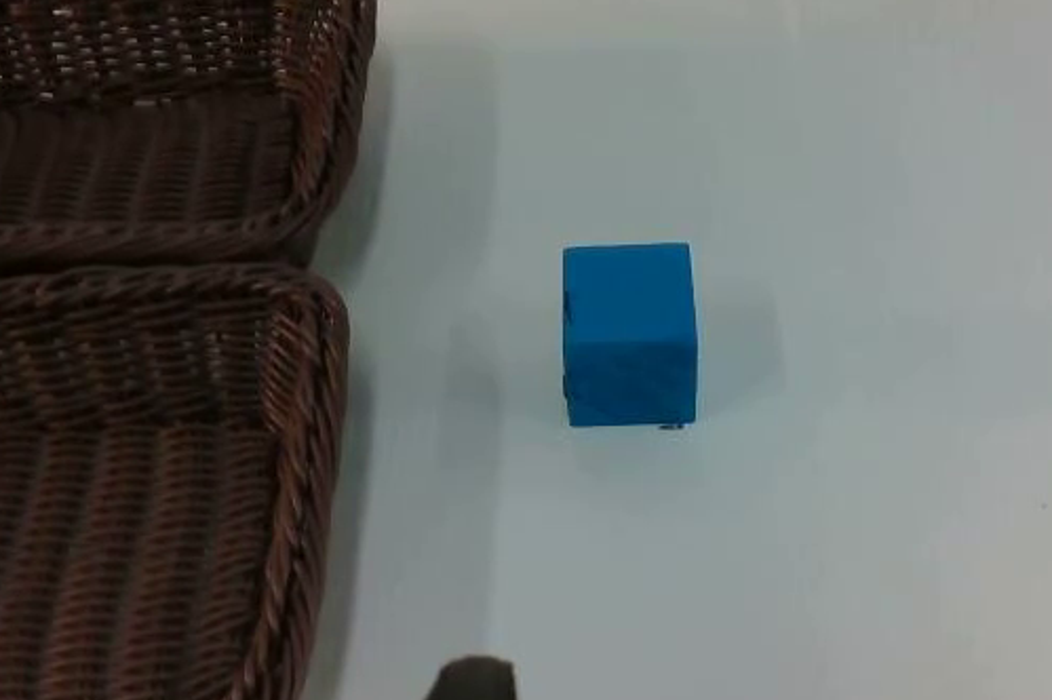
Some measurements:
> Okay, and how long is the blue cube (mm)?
67mm
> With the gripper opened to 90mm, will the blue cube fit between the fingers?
yes
